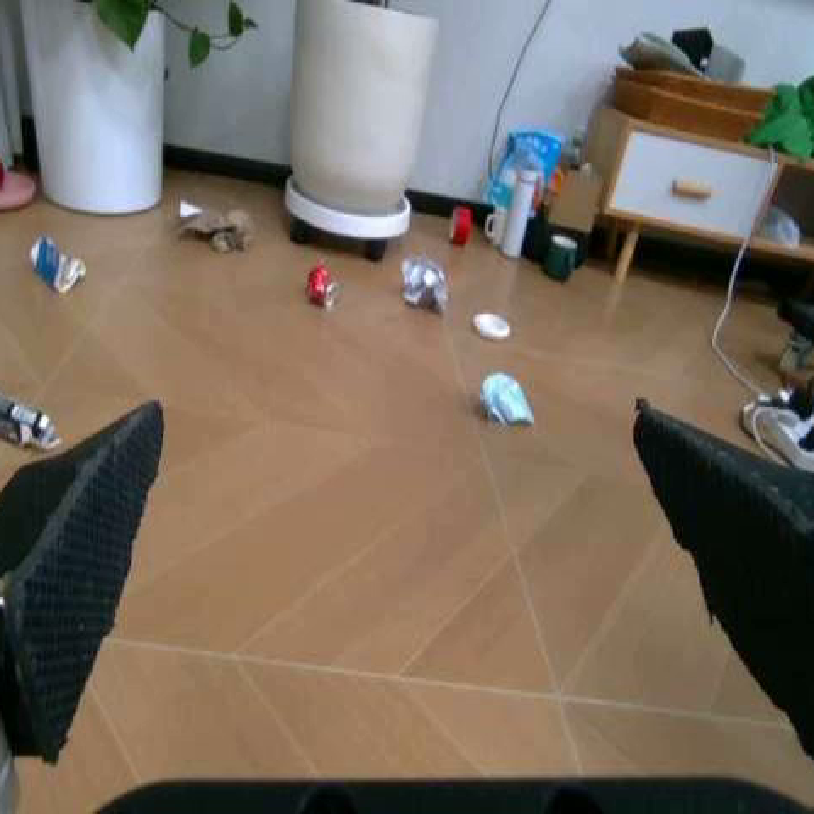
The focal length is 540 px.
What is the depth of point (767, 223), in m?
1.77
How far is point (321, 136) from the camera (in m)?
1.48
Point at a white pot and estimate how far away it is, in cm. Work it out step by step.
Location: (97, 92)
Edges: (33, 106), (163, 106)
Size in pixels = 163 - 33 = 130 px
Actual size ≈ 34.5 cm
Distance from the camera = focal length × actual size / size in pixels = 540 × 34.5 / 130 = 143.3 cm
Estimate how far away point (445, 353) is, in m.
1.27
